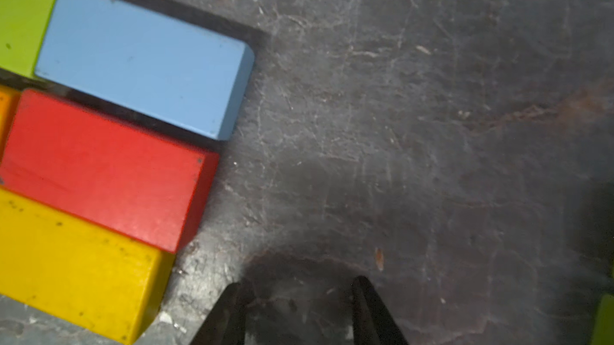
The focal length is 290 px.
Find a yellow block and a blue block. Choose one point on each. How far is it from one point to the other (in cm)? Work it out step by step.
Yellow block: at (48, 259), depth ≈ 8.8 cm
Blue block: at (154, 64), depth ≈ 8.7 cm
Gap across the image ≈ 6.4 cm
Depth gap = 8.8 - 8.7 = 0.1 cm
Total distance = √(gap across the image² + depth gap²) = √(6.4² + 0.1²) = 6.4 cm
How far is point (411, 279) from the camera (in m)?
0.097
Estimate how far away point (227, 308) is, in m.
0.081
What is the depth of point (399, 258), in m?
0.097
